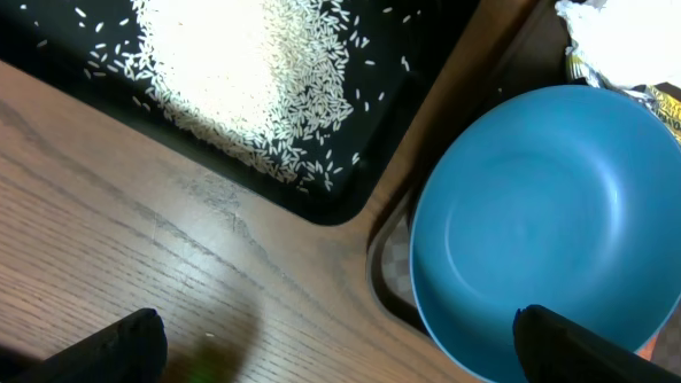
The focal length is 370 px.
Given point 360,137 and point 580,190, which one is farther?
point 580,190

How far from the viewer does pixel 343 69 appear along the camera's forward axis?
250 mm

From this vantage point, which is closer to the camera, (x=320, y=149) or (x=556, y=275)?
(x=320, y=149)

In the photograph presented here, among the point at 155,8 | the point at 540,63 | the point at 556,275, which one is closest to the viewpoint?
the point at 155,8

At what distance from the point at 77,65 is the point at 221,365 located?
0.223 metres

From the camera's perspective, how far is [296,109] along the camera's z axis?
24.9 centimetres

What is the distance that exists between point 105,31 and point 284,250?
0.180 m

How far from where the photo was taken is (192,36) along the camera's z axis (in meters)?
0.235

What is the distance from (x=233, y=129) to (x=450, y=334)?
0.663ft

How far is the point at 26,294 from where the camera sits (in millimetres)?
246

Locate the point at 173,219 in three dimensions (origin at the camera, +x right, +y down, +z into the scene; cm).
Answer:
(-11.4, 1.9, 25.2)

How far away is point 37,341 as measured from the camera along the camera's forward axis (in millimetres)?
251

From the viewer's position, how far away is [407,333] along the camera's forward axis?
11.25 inches

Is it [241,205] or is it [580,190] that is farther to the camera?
[580,190]

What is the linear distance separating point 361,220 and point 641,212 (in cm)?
20.3

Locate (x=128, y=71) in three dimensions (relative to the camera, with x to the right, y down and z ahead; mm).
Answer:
(-134, -76, 232)

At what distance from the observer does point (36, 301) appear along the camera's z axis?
9.75 inches

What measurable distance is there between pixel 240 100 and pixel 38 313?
201 mm

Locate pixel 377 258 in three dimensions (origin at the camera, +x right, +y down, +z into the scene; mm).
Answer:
(27, 49, 271)

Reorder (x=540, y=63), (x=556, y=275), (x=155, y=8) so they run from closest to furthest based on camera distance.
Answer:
1. (x=155, y=8)
2. (x=540, y=63)
3. (x=556, y=275)

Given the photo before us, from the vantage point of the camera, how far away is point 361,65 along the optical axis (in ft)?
0.825

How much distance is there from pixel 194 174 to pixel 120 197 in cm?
5.1

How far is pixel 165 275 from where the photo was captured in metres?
0.257
